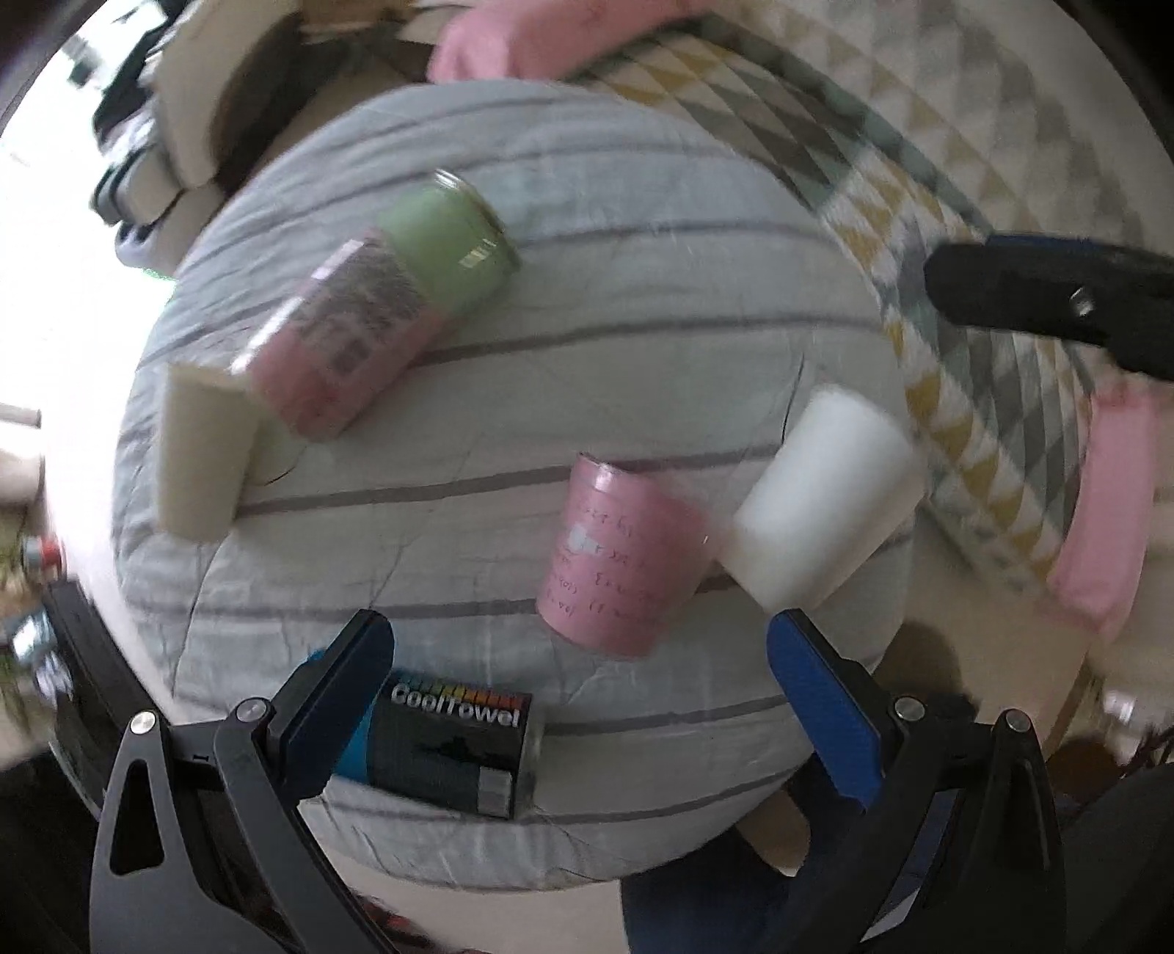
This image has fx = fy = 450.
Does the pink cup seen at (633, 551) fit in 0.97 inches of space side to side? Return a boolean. false
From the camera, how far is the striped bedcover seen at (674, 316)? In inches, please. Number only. 8.4
